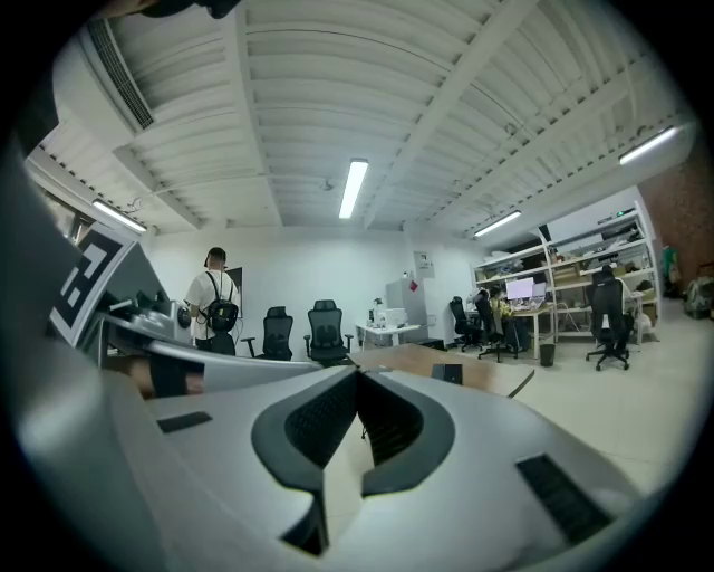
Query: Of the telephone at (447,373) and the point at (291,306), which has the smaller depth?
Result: telephone at (447,373)
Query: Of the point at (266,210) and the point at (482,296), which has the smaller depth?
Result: point at (482,296)
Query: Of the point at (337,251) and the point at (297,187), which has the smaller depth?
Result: point at (297,187)
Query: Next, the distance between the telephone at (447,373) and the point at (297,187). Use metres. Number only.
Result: 2.60
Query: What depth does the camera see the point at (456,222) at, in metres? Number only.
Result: 3.36
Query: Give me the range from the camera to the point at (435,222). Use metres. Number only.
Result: 3.15
